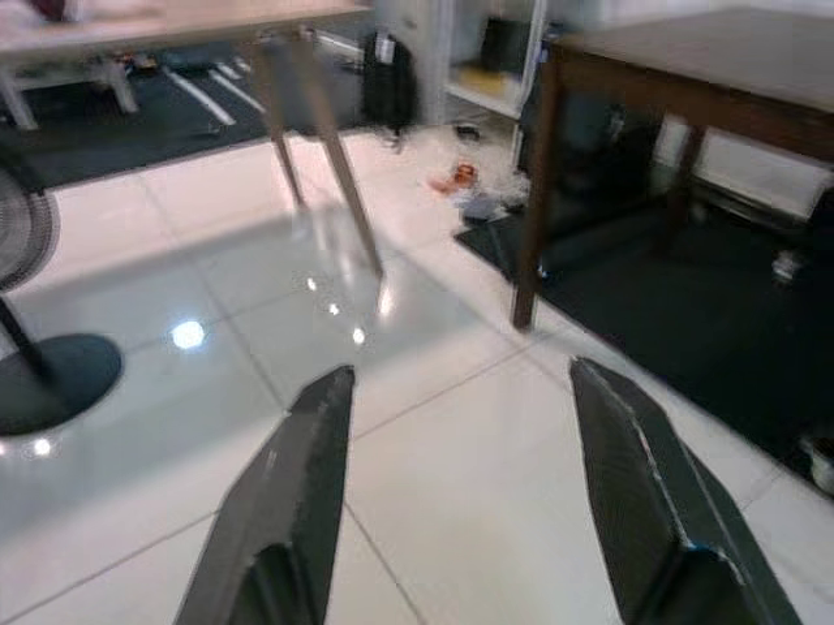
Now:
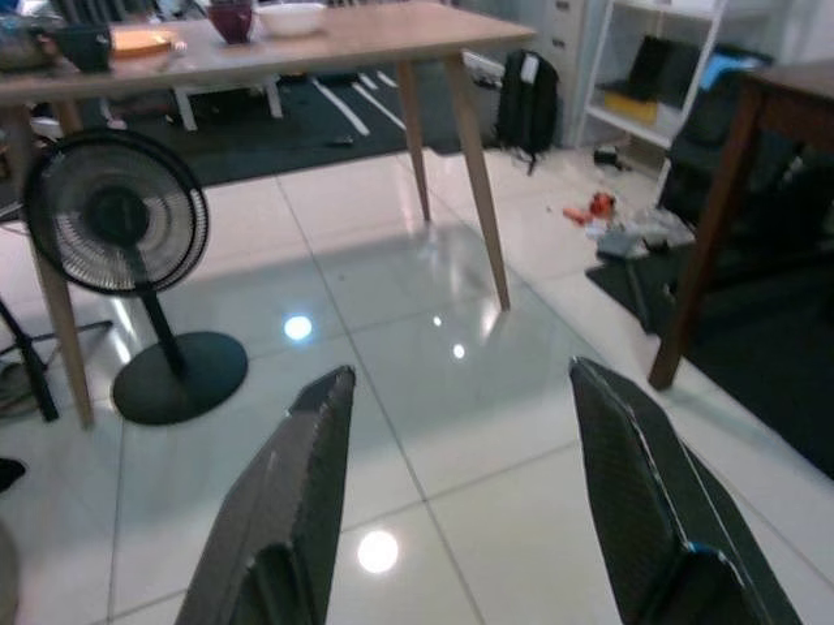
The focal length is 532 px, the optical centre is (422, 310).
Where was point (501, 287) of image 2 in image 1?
[372, 256]
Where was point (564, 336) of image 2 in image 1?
[437, 294]
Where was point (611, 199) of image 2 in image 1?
[473, 170]
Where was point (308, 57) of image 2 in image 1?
[139, 35]
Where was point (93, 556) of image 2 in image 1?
out of view
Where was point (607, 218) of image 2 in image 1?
[471, 186]
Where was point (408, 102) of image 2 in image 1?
[263, 85]
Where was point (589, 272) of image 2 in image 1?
[456, 236]
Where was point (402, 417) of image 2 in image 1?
[288, 387]
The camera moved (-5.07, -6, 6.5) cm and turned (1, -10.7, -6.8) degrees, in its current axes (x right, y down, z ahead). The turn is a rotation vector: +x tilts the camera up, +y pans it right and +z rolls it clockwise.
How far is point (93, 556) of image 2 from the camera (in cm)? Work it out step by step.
Match in image 1: out of view, so can't triangulate
Depth by eye ≈ 88.8 cm
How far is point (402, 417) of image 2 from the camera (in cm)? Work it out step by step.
Match in image 1: (288, 387)
Lens distortion: small
With the camera's turn undone = (288, 387) rotated by (-1, 10.7, 6.8) degrees = (381, 384)
Disparity in y = 384 − 417 = -33 px
Pixels from centre = 384 − 310 = 74 px
Depth = (focal length × move down − pixels from centre × move ahead) / disparity = (532 × (-6) − 74 × 6.5) / (-33) = (-3192 − 481) / (-33) = -3673 / (-33) = 111.3 cm
